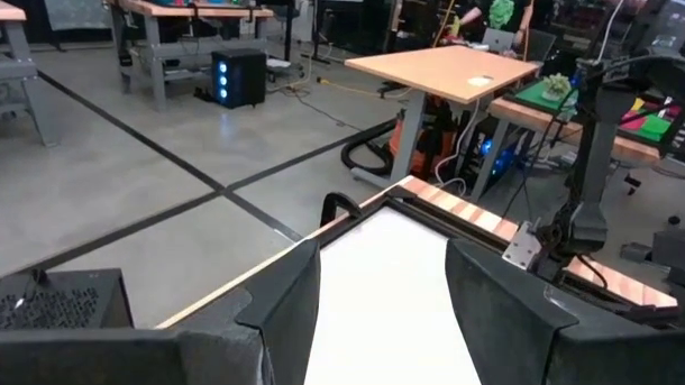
Seen from the camera, the point at (447, 221) lies at a depth of 0.84 m.
Going straight from the point at (650, 314) to the point at (395, 278) covers 0.45 m.
The range from the camera to the point at (62, 129) is 2.42 m.
The estimated distance from the point at (62, 129) to the point at (447, 221) is 2.68 m.
When the point at (226, 256) and the point at (299, 29) are compared by distance to the camera, the closer is the point at (226, 256).
From the point at (226, 256) to the point at (306, 172) it is 0.92 m.
As for the point at (306, 172) and the point at (395, 278), the farther away is the point at (306, 172).
Looking through the camera, the point at (650, 314) is about 0.61 m away.
